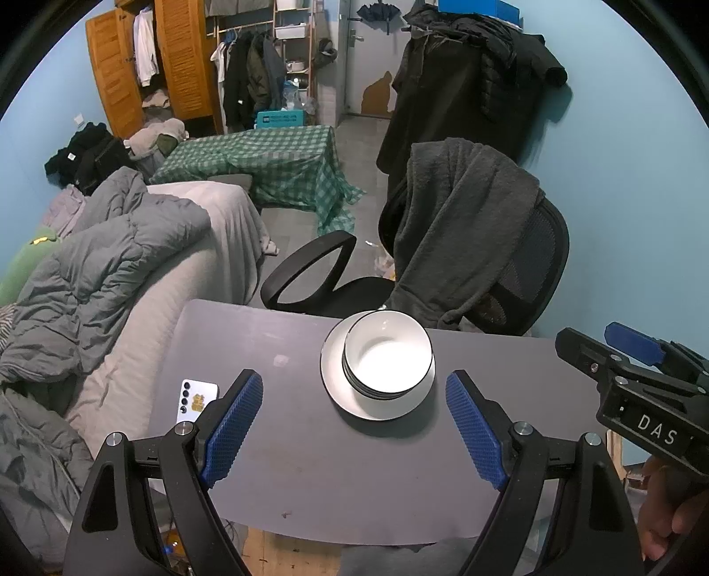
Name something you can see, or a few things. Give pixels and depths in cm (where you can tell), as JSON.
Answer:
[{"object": "black office chair", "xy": [539, 254], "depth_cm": 44.5}, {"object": "white plate", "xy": [337, 386], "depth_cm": 35.6}, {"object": "grey duvet", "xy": [111, 275]}, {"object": "white phone", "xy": [197, 401], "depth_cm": 36.3}, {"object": "grey table", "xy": [310, 465], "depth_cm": 33.9}]

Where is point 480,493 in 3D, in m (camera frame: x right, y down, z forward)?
(0.201, 0.310, 0.316)

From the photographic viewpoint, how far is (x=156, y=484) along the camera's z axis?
276mm

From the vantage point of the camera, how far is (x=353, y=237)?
67.2 cm

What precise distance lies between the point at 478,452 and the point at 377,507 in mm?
338

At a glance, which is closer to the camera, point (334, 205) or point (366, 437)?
point (366, 437)

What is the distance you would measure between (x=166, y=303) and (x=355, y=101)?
2.516 metres

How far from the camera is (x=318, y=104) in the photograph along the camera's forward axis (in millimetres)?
1856

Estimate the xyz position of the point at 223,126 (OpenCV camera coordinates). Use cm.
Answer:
(-100.5, -132.9, 161.9)

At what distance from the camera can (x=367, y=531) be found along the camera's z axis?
0.288m

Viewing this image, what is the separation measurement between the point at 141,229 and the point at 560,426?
1223mm

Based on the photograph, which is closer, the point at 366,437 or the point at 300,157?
the point at 366,437

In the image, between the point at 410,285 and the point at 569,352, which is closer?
the point at 569,352

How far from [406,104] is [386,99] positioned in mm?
1835

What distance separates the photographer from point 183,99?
1.346 metres

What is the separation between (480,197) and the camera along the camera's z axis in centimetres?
46.8

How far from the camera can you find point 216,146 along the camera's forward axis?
134.9 centimetres

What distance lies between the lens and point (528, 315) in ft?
1.563
